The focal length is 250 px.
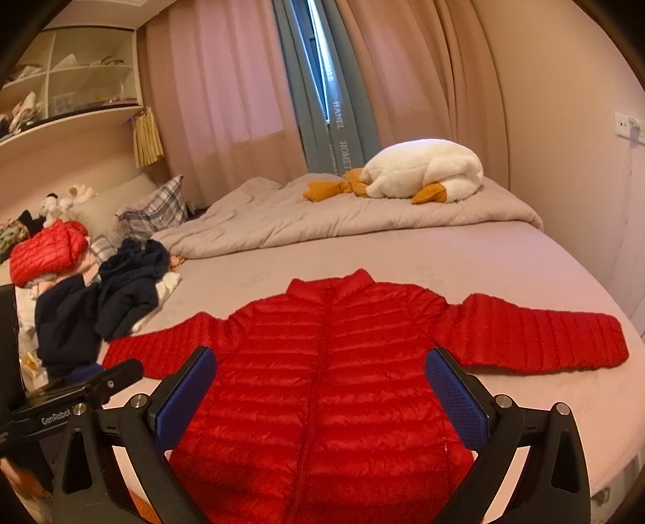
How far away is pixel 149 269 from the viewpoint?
72.3cm

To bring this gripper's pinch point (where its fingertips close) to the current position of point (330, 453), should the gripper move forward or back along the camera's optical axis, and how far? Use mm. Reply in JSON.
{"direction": "forward", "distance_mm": 108}

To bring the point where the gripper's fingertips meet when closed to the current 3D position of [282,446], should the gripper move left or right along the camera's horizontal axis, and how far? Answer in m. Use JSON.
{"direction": "left", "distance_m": 0.049}

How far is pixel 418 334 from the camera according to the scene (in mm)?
368

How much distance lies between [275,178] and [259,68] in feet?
2.52

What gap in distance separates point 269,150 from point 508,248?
1.40m

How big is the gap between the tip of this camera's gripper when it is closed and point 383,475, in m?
0.21

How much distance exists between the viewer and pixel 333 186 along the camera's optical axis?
3.598ft

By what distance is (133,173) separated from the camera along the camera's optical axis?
1.32 metres

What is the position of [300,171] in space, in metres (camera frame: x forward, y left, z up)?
(1.442, 0.129, 0.651)

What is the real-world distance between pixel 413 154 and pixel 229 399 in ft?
2.95

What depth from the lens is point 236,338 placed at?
1.495 feet

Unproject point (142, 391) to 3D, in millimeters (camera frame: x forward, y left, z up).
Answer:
(386, 382, -243)

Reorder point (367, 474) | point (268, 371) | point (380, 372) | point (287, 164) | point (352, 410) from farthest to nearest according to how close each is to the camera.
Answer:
point (287, 164) → point (268, 371) → point (380, 372) → point (352, 410) → point (367, 474)

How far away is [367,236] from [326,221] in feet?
0.49

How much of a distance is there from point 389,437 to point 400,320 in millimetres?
207

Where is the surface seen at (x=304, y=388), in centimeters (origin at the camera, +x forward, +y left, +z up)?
(32.9, 2.4, -15.9)

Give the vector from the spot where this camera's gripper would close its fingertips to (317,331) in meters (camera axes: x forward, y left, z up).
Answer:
(0.314, 0.010, -0.061)

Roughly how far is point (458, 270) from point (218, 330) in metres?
0.55

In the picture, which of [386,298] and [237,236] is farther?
[237,236]

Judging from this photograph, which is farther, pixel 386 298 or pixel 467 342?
pixel 386 298

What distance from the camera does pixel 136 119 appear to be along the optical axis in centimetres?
112.3

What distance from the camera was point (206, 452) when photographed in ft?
0.84

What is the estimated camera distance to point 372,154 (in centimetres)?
134.1

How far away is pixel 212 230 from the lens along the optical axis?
3.296 feet

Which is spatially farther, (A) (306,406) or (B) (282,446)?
(A) (306,406)

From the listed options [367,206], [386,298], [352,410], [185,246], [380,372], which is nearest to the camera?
[352,410]
